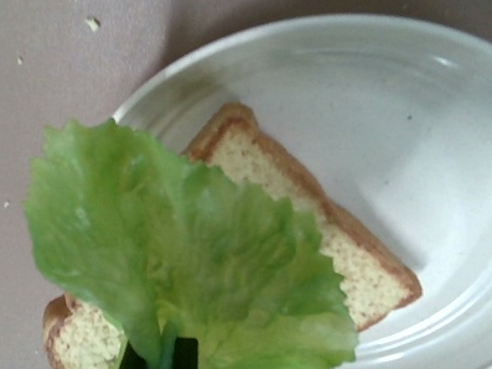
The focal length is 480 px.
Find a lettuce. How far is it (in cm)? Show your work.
Position in the image: (184, 251)
Edges: (26, 202), (350, 359)
Size in pixels = sqrt((350 - 26)^2 + (359 - 202)^2) = 360 px
Actual size: about 11.7 cm
Distance = focal length * actual size / size in pixels = 480 * 11.7 / 360 = 15.6 cm
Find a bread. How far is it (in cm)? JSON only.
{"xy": [82, 342], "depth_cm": 20.4}
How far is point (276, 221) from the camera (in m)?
0.148
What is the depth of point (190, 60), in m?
0.154
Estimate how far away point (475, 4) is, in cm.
15.4
